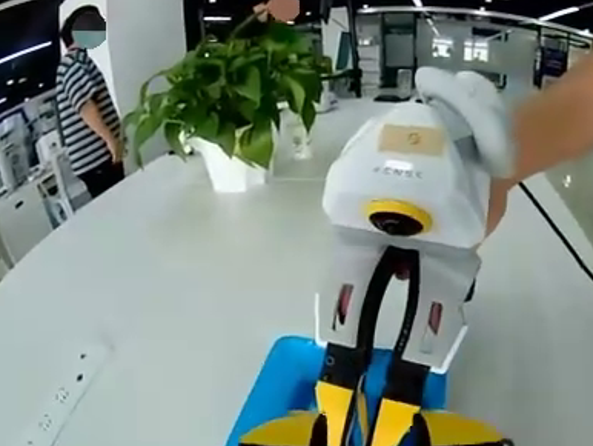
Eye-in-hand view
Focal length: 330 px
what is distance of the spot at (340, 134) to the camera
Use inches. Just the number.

36.4

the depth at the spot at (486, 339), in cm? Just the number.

23.9

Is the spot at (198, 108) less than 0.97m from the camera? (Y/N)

Y

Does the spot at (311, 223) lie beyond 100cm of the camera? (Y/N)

N

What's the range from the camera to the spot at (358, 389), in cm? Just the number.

15.4

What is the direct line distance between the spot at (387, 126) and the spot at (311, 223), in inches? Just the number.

14.2

